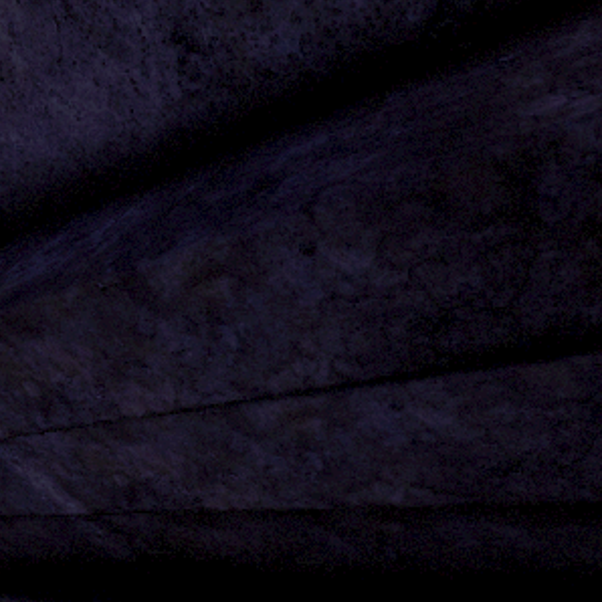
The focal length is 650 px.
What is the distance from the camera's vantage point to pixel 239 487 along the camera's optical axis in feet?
4.15

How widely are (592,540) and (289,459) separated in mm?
529

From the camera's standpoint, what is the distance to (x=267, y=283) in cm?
94

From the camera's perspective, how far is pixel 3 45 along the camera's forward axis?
4.53ft

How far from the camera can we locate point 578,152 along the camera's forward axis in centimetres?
73

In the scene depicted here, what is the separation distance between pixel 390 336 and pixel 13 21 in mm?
1015

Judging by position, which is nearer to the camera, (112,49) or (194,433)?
(194,433)

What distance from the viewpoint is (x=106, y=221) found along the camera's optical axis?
51.6 inches

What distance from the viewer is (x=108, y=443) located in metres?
1.31

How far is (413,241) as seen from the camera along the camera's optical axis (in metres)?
0.84

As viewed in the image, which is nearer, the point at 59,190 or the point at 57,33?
the point at 57,33

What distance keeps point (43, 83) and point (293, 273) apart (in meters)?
0.84

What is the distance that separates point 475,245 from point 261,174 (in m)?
0.40

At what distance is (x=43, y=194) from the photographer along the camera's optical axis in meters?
1.59

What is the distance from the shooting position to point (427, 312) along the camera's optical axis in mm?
898

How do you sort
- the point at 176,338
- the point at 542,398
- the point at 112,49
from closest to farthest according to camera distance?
the point at 542,398
the point at 176,338
the point at 112,49

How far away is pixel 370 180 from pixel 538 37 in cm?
36

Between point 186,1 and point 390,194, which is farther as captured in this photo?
point 186,1

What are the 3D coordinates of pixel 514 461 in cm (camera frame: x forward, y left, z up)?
(100, -33, -25)

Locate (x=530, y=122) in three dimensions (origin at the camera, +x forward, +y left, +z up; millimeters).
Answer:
(765, -247, 188)

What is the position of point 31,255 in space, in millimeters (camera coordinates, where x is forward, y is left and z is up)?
(1377, 585, 92)

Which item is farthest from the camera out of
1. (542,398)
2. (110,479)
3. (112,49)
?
(110,479)

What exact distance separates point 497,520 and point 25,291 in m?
0.94
